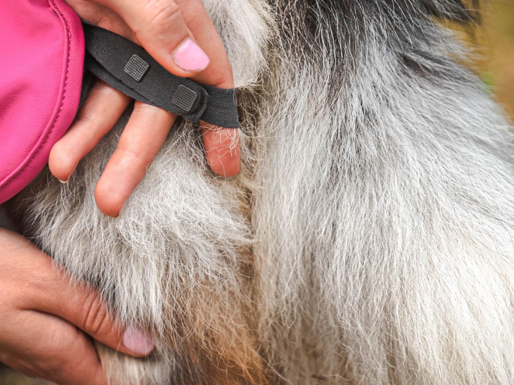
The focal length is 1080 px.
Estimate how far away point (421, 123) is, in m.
0.47
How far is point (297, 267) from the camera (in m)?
0.47
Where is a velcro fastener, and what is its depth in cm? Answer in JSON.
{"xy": [155, 80], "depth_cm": 45.4}
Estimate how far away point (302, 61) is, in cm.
47.2
